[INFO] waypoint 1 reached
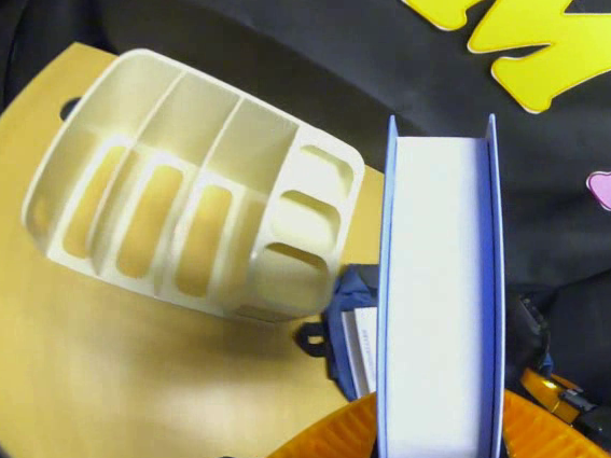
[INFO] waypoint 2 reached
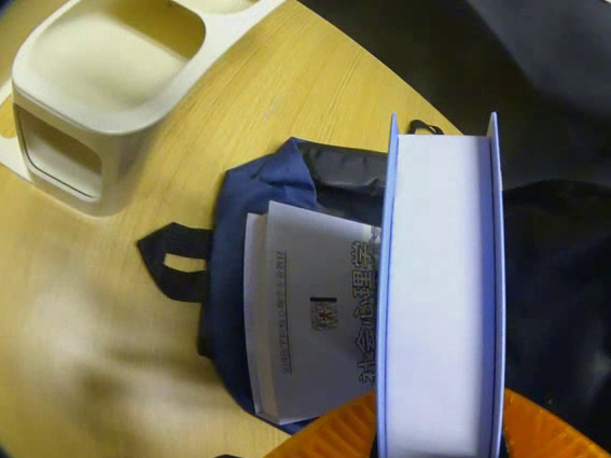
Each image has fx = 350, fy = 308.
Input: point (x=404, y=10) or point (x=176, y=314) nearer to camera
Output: Point (x=176, y=314)
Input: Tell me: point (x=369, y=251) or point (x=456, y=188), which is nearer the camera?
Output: Point (x=456, y=188)
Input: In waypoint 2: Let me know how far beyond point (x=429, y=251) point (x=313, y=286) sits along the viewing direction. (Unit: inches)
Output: About 5.1 inches
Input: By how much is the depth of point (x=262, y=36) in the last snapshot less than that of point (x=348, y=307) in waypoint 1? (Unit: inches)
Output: 6.6 inches
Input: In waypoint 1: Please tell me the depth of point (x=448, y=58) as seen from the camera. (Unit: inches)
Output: About 16.0 inches
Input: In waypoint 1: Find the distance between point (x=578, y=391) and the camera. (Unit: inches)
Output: About 10.5 inches
